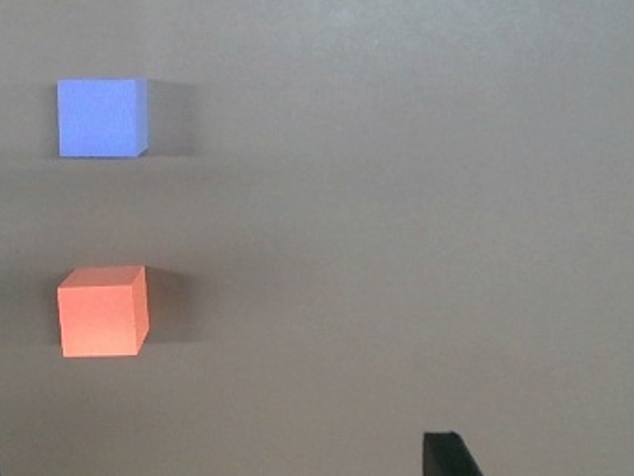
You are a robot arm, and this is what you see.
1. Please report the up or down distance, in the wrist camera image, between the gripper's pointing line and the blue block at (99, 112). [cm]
Up: 7 cm.
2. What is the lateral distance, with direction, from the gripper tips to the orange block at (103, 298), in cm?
Left: 11 cm.
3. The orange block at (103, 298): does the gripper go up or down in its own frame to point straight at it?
Down.
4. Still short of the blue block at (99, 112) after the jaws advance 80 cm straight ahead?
No.
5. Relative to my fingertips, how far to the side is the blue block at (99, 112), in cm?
Left: 11 cm.
